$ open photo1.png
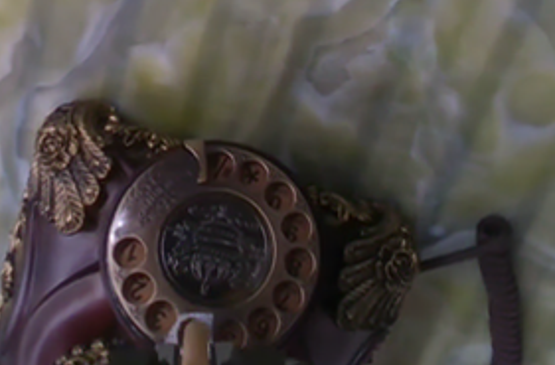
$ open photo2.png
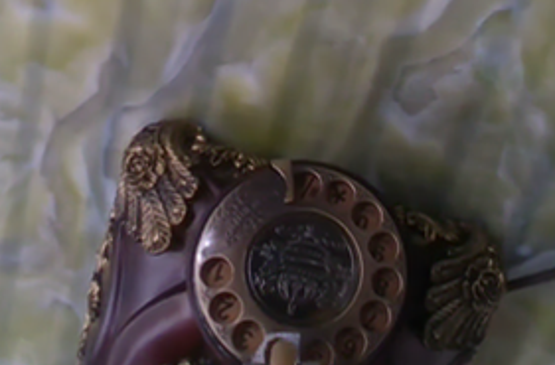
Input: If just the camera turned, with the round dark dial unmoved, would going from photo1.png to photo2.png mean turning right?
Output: no
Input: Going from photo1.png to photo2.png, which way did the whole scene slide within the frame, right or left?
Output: right
